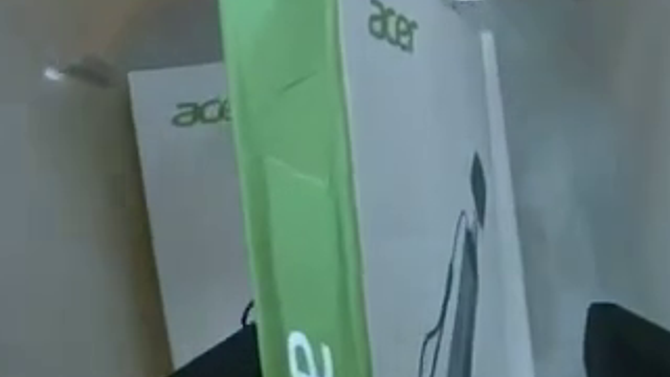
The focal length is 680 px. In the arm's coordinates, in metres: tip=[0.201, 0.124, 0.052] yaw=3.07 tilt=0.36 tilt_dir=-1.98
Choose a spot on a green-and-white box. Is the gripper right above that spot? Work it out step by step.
Green-and-white box: pixel (363, 237)
Going straight down, the gripper lands at: (403, 289)
Gap right in the picture ≈ -0.018 m
Gap up in the picture ≈ 0.018 m
Picture right, in the arm's axes = (cos(yaw), sin(yaw)) = (cos(3.07), sin(3.07)) = (-0.997, 0.072)
Picture up, in the arm's axes = (-sin(yaw), cos(yaw)) = (-0.072, -0.997)
Move = gap right * picture right + gap up * picture up = -0.018 * (-0.997, 0.072) + 0.018 * (-0.072, -0.997) = (0.017, -0.019) m
New position = tip + move = (0.201, 0.124) + (0.017, -0.019) = (0.218, 0.105) m
Distance to move = sqrt(0.017^2 + (-0.019)^2) = 0.025 m
Lined up (within 0.02 m)? 0.025 >= 0.02, so no
